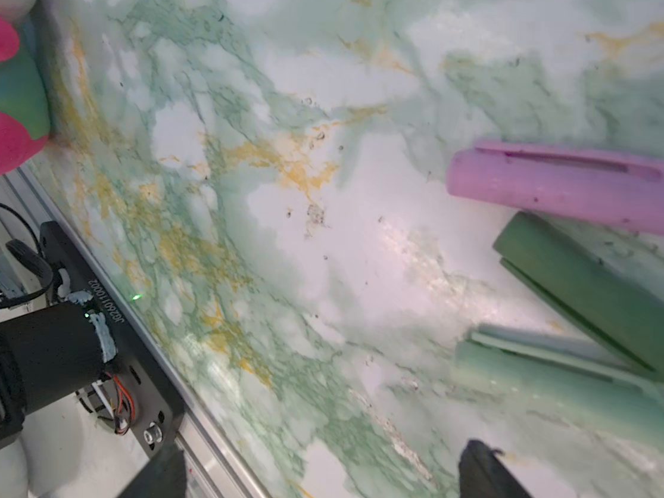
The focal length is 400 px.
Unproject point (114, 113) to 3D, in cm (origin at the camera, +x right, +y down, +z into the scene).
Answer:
(-13.6, -7.9, 23.8)

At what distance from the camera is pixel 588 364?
0.124 metres

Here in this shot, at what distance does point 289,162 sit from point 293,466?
0.149 m

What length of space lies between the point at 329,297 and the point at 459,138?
0.266ft

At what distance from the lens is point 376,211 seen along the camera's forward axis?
155mm

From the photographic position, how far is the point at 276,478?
22.4cm

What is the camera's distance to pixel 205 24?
18.2 cm

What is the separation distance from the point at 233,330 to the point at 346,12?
0.509 feet

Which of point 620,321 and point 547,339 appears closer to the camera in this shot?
point 620,321

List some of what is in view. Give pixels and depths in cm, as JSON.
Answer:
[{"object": "pink cap", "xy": [570, 189], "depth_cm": 11.0}]

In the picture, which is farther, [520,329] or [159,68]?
[159,68]

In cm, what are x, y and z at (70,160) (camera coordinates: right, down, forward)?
(-19.3, -6.1, 28.2)

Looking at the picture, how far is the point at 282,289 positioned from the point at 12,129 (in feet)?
0.696

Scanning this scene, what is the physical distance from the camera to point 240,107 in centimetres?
18.1

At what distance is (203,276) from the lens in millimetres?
223

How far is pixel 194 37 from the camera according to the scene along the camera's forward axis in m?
0.188

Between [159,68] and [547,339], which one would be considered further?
[159,68]

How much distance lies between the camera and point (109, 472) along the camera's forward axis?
14.39 inches
